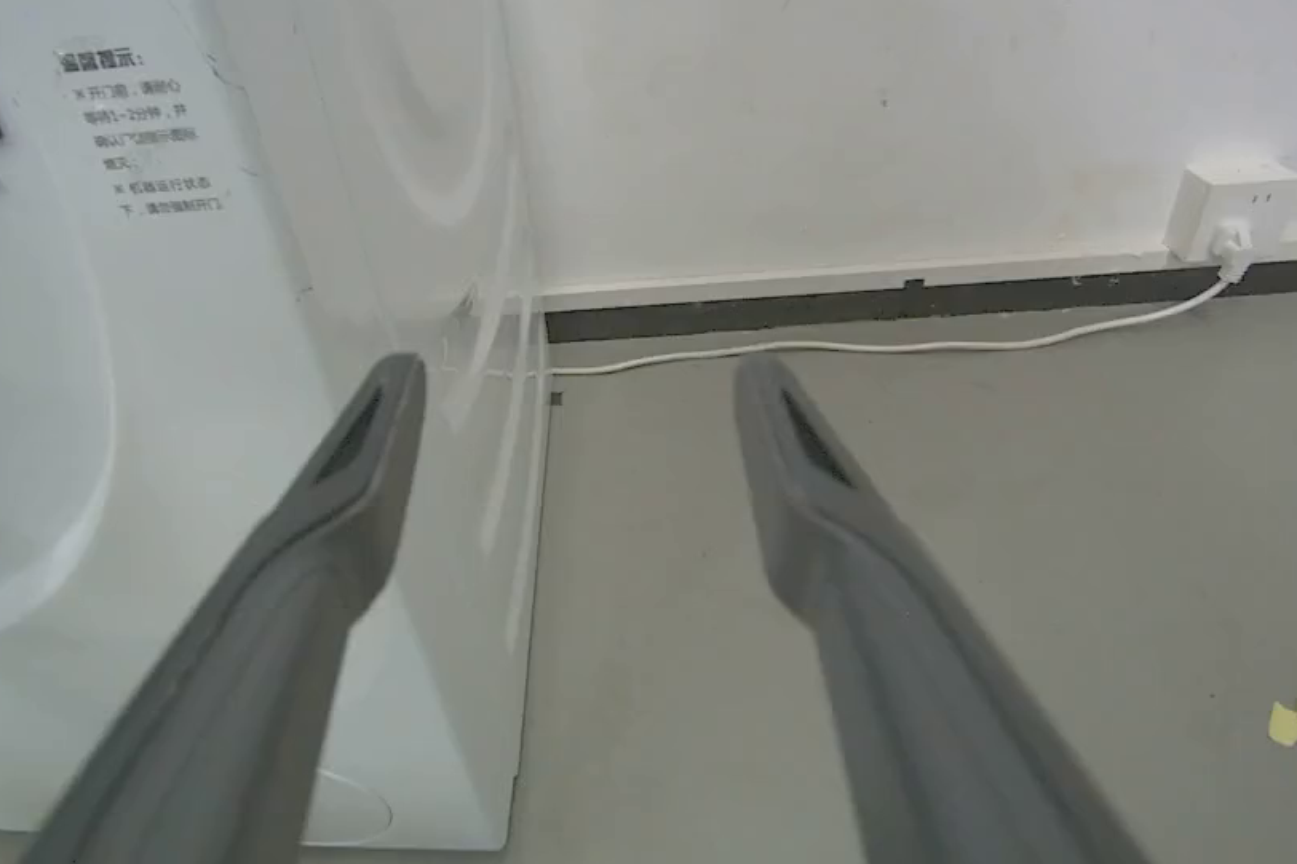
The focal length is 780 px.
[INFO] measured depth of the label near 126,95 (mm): 203
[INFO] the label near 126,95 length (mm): 47
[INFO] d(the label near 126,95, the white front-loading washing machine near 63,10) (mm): 24
